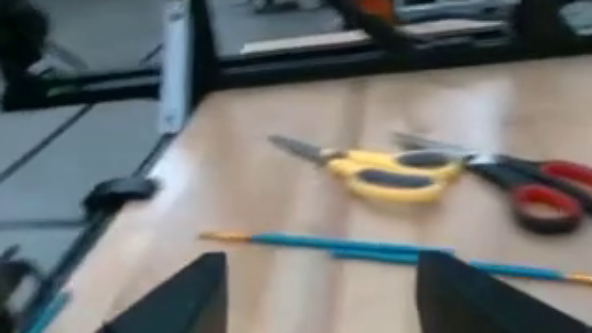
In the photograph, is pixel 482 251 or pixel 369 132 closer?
pixel 482 251

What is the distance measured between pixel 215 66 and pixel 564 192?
1.367 feet

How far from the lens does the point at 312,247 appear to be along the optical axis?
1.291ft

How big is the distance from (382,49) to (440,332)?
0.58 m

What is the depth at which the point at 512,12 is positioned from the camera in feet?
2.10

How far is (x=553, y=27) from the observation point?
2.032ft

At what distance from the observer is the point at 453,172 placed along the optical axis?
0.44 m

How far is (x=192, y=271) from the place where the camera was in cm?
9.4

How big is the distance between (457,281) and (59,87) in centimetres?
73.1

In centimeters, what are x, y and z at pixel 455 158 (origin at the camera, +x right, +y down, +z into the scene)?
(11.8, -0.5, 45.8)

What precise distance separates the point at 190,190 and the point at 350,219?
0.474ft

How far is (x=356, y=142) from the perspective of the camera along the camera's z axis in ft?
1.73

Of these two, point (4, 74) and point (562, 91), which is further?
point (4, 74)

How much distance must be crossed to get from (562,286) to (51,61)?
669 millimetres

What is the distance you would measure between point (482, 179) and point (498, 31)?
0.942 feet

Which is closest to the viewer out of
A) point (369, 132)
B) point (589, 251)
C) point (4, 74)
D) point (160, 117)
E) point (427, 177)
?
point (589, 251)

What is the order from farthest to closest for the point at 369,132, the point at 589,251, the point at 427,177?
1. the point at 369,132
2. the point at 427,177
3. the point at 589,251

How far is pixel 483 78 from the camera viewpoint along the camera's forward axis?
61.5 cm

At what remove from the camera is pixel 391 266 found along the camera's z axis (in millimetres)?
363

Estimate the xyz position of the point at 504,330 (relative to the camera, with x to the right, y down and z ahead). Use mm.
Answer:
(26, 20, 76)

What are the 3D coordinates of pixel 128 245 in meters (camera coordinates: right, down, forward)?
(-0.121, 0.057, 0.430)

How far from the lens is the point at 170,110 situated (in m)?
0.62

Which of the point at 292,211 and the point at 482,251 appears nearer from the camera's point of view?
the point at 482,251
